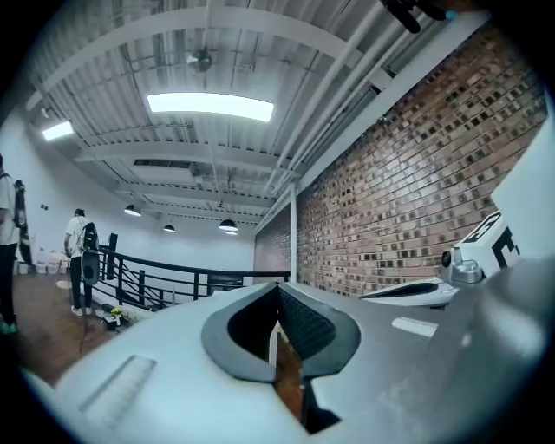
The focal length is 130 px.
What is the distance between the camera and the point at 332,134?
1.700 m

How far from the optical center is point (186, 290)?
5004mm

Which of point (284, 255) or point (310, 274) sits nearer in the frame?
point (310, 274)

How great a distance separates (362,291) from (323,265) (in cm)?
61.1

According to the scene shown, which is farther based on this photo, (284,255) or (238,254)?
(238,254)

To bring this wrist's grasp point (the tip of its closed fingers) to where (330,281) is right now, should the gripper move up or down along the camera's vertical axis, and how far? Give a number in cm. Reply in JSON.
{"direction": "down", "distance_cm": 64.2}

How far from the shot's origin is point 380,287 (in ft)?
2.558

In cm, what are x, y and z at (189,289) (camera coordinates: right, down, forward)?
(-410.7, 329.2, 508.4)

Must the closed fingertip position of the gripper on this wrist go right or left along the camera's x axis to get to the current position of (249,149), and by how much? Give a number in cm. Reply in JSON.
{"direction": "left", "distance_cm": 49.8}

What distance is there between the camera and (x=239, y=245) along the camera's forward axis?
5.576 metres

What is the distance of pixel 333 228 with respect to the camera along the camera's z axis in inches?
56.51

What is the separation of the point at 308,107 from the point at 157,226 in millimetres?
6855

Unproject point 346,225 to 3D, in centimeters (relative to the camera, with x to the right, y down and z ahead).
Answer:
(71.0, 5.6, 124.3)

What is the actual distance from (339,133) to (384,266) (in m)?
1.772

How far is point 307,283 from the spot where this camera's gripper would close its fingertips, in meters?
1.934

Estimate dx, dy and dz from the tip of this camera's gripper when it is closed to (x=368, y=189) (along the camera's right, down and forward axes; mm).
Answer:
(806, -322, 906)

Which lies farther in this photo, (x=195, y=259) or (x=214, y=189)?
(x=195, y=259)

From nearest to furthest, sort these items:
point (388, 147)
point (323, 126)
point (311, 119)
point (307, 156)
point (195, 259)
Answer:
point (388, 147), point (323, 126), point (311, 119), point (307, 156), point (195, 259)

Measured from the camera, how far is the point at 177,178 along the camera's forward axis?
7.683 ft

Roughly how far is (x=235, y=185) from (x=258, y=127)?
192.0cm

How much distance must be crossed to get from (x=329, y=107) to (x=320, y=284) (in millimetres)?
1998

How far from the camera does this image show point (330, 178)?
1.560 meters

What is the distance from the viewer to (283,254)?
291.0 cm

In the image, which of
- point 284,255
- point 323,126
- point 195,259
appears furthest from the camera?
point 195,259

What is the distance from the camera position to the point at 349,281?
3.581 feet

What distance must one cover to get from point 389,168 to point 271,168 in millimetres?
1771

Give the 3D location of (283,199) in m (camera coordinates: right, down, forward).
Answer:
(0.150, -0.461, 3.032)
